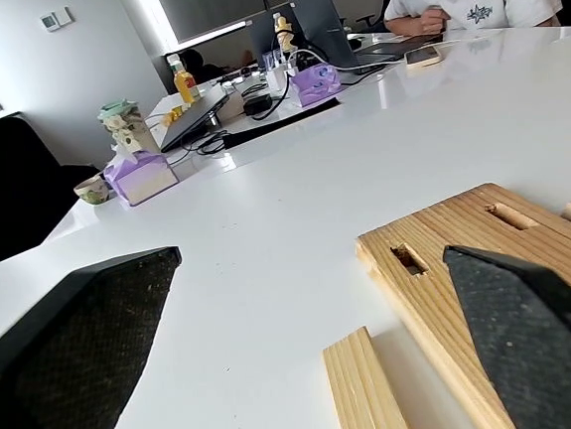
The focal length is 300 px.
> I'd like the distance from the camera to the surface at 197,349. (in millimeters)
258 millimeters, roughly.
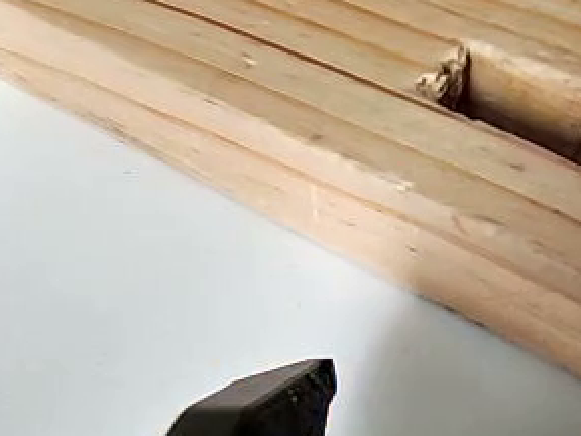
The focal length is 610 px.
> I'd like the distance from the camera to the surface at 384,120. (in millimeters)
107 millimeters, roughly.
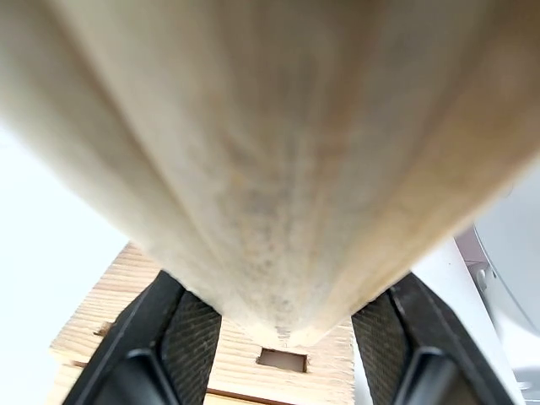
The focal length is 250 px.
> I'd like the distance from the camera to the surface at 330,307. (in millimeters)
69 millimeters, roughly.
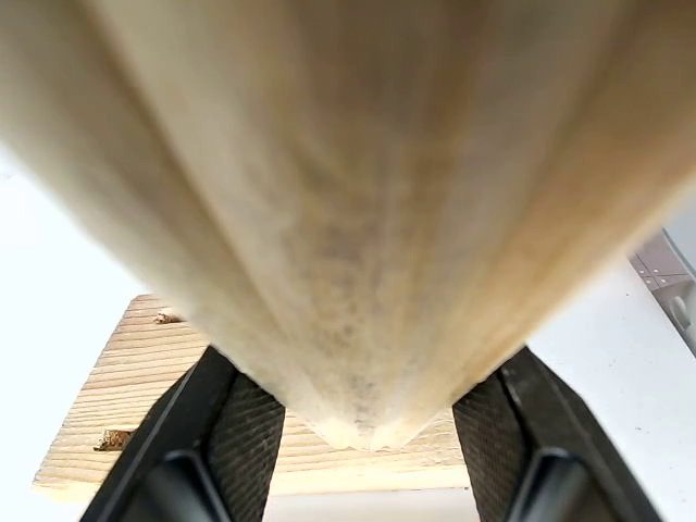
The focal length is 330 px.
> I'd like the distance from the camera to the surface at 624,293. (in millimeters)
236 millimeters, roughly.
